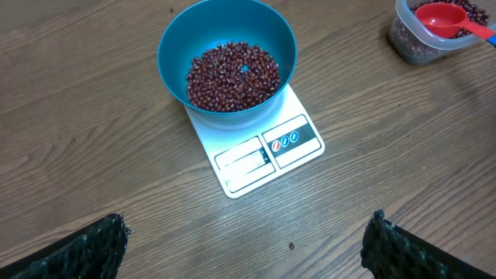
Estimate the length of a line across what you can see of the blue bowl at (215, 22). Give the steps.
Real size ≈ 16.3 cm
Opposite edges: (175, 18), (279, 93)
Size in pixels = √((279 - 175)² + (93 - 18)²) = 128 px
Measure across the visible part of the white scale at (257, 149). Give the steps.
Real size ≈ 15.1 cm
Opposite edges: (207, 155), (303, 109)
Size in pixels = √((303 - 207)² + (155 - 109)²) = 106 px
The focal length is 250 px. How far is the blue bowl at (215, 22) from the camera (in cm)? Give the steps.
Depth = focal length × real size / size in pixels = 250 × 16.3 / 128 = 31.8 cm
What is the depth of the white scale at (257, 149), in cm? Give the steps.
Depth = focal length × real size / size in pixels = 250 × 15.1 / 106 = 35.6 cm
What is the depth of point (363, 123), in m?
0.377
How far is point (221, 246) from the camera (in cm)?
32.7
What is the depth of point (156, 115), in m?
0.389
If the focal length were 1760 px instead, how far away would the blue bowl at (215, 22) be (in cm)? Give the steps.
Depth = focal length × real size / size in pixels = 1760 × 16.3 / 128 = 224.1 cm
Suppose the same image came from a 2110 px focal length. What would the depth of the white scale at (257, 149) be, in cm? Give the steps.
Depth = focal length × real size / size in pixels = 2110 × 15.1 / 106 = 300.6 cm
